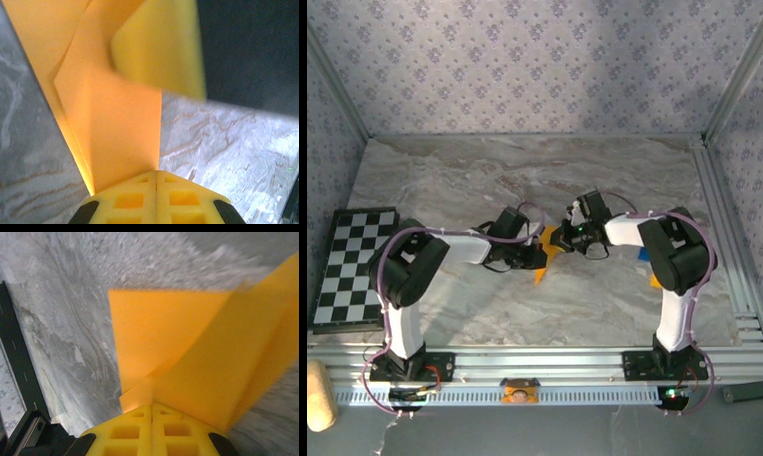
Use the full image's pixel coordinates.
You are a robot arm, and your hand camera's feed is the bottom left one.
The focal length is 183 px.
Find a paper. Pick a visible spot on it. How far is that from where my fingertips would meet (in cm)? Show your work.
Where the fingertips would meet: pixel (152, 413), depth ≈ 9.3 cm
Paper: pixel (163, 340), depth ≈ 7.5 cm
Forward = object depth − fingertip depth = 7.5 − 9.3 = -1.8 cm
Right of the fingertips ≈ 0.5 cm
Down from the fingertips ≈ -3.7 cm
Distance = √(forward² + right² + down²) = √((-1.8)² + 0.5² + (-3.7)²) = 4.1 cm
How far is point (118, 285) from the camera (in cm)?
8.9
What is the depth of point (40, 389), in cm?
45.0
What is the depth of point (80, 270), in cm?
11.4
